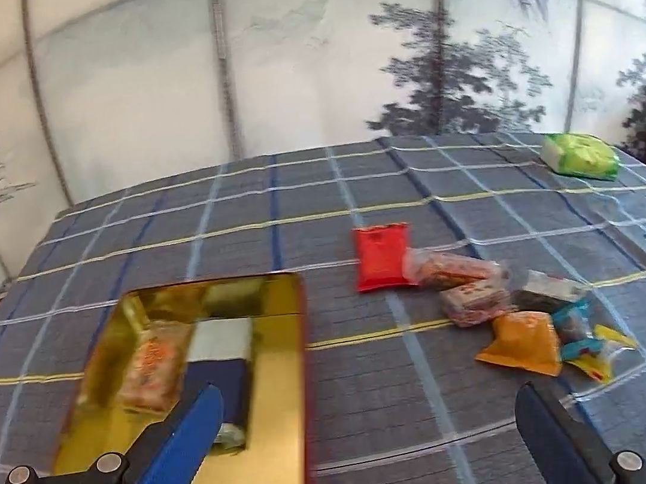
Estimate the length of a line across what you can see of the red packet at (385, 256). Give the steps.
Real size: about 4.7 cm
Edges: (358, 258), (404, 255)
Apparent size = sqrt((404 - 358)^2 + (258 - 255)^2) = 46 px
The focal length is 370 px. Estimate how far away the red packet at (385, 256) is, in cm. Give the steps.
Distance = focal length * real size / apparent size = 370 * 4.7 / 46 = 37.8 cm
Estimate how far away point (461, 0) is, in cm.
66.6
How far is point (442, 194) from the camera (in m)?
0.508
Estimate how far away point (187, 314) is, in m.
0.310
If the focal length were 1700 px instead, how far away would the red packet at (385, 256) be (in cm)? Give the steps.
Distance = focal length * real size / apparent size = 1700 * 4.7 / 46 = 173.7 cm
